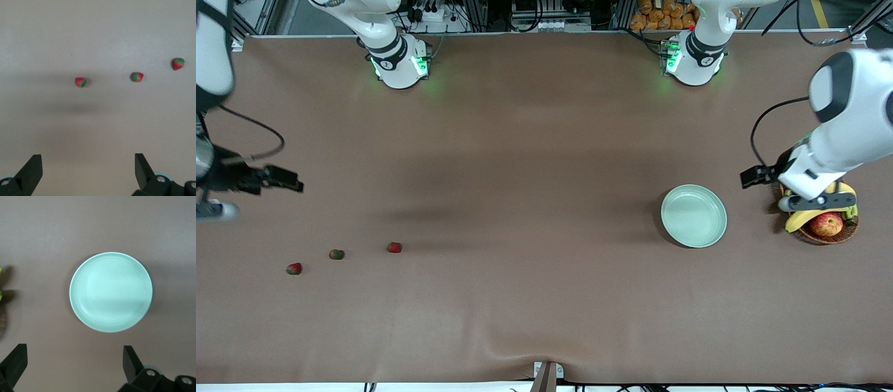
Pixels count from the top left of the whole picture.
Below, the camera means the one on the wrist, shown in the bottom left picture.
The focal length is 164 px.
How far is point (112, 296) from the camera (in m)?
0.42
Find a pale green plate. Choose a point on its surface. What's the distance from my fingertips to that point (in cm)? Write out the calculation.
Where the fingertips would meet: at (75, 354), depth ≈ 16.4 cm
Pale green plate: at (111, 292), depth ≈ 41.6 cm
Ahead = object depth − fingertip depth = 41.6 − 16.4 = 25.2 cm
Right of the fingertips ≈ 7.5 cm
Down from the fingertips ≈ -6.3 cm
Total distance = √(ahead² + right² + down²) = √(25.2² + 7.5² + (-6.3)²) = 27.0 cm
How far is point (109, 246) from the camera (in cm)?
39.3
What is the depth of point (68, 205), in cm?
37.5
